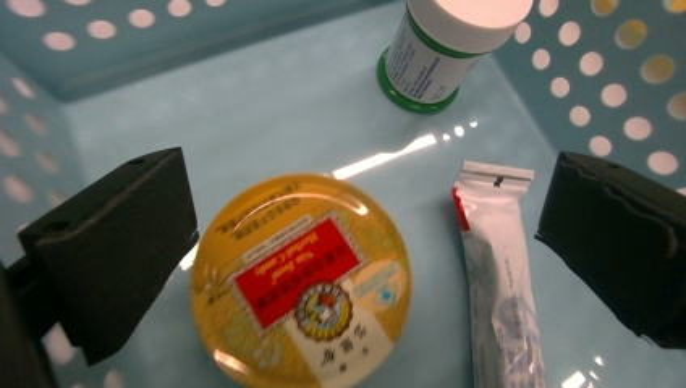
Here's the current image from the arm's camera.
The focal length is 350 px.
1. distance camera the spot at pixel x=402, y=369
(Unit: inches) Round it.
It's 5 in away.
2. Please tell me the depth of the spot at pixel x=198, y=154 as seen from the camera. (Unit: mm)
The spot at pixel x=198, y=154 sits about 144 mm away.
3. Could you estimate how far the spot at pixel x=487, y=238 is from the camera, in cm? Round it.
Depth: 13 cm.
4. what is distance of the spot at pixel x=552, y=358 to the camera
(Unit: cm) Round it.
Looks like 14 cm.
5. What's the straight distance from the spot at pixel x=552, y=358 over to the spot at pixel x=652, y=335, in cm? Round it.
About 9 cm apart.
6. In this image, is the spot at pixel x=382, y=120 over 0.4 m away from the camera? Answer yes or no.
no
